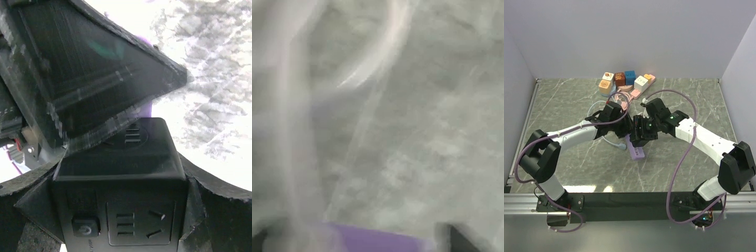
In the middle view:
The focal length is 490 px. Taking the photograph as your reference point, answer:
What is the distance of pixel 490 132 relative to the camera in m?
0.37

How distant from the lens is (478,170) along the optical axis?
37.4 centimetres

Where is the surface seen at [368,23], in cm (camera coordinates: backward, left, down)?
(-25.5, 0.5, -5.2)

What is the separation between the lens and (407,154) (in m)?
0.31

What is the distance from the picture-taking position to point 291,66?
0.23m

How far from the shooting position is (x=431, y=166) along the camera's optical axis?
33.0cm

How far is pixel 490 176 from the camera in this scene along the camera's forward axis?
391 mm

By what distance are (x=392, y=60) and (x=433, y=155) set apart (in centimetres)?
8.2

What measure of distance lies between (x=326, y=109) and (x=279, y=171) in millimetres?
40

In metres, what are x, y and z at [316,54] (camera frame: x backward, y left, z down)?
(-0.238, 0.029, -0.034)

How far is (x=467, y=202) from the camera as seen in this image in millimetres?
378

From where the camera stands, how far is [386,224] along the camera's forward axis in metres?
0.32

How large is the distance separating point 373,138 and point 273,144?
2.63 inches

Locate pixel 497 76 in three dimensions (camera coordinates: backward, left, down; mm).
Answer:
(-351, -85, -35)

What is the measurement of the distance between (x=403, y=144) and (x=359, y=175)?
0.120 ft

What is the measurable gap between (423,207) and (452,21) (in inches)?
4.97

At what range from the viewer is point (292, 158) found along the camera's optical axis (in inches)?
9.71
